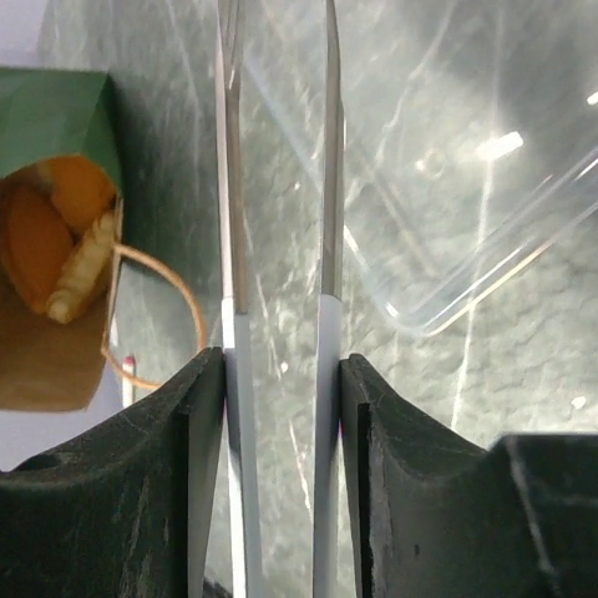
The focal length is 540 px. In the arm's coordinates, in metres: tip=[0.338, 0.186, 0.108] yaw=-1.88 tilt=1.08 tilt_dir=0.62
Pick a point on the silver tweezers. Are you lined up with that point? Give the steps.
Silver tweezers: pixel (247, 553)
Spot straight below the gripper: (285, 364)
Error right in the image ≈ 0.021 m (as if seen from straight overhead; perspective puts the point's pixel left of the landing spot)
Error up in the image ≈ -0.036 m
Image right, in the arm's axes = (cos(yaw), sin(yaw)) = (cos(-1.88), sin(-1.88)) = (-0.304, -0.953)
Image up, in the arm's axes = (-sin(yaw), cos(yaw)) = (0.953, -0.304)
Move = error right × image right + error up × image up = 0.021 × (-0.304, -0.953) + (-0.036) × (0.953, -0.304) = (-0.041, -0.009) m
New position = tip + move = (0.338, 0.186) + (-0.041, -0.009) = (0.297, 0.177) m
Length of the move = √((-0.041)² + (-0.009)²) = 0.042 m
Lined up (within 0.02 m)? 0.042 ≥ 0.02, so no
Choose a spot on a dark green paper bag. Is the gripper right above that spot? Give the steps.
Dark green paper bag: pixel (15, 117)
Spot straight below the gripper: (285, 364)
Error right in the image ≈ -0.307 m
Error up in the image ≈ 0.067 m
Image right, in the arm's axes = (cos(yaw), sin(yaw)) = (cos(-1.88), sin(-1.88)) = (-0.304, -0.953)
Image up, in the arm's axes = (-sin(yaw), cos(yaw)) = (0.953, -0.304)
Move = error right × image right + error up × image up = -0.307 × (-0.304, -0.953) + 0.067 × (0.953, -0.304) = (0.157, 0.272) m
New position = tip + move = (0.338, 0.186) + (0.157, 0.272) = (0.495, 0.458) m
Length of the move = √(0.157² + 0.272²) = 0.314 m
Lined up (within 0.02 m)? 0.314 ≥ 0.02, so no
